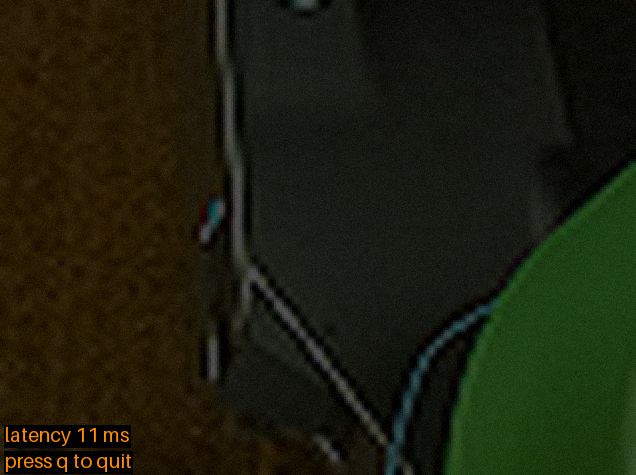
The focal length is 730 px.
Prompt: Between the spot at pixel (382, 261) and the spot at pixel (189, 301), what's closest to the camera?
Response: spot at pixel (382, 261)

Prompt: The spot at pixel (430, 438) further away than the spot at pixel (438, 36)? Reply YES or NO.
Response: NO

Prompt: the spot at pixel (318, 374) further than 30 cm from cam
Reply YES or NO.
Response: YES

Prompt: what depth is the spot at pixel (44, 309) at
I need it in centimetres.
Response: 70.4

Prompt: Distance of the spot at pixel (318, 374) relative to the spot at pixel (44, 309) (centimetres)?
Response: 38.2

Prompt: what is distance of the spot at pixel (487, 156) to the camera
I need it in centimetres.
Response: 46.4

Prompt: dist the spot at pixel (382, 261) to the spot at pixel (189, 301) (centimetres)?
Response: 33.9

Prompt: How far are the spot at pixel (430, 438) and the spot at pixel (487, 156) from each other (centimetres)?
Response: 17.9

